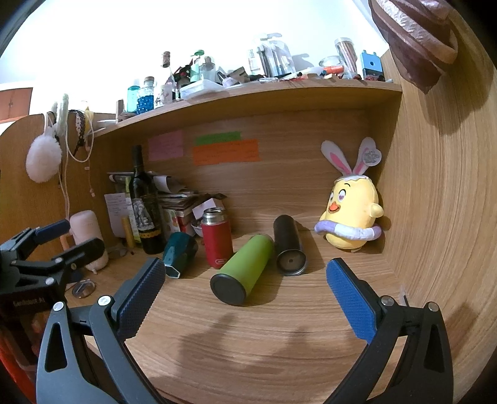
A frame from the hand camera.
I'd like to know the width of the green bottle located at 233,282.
6.1 centimeters
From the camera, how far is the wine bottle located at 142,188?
44.0 centimeters
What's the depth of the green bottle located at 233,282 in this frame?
27.8 centimeters
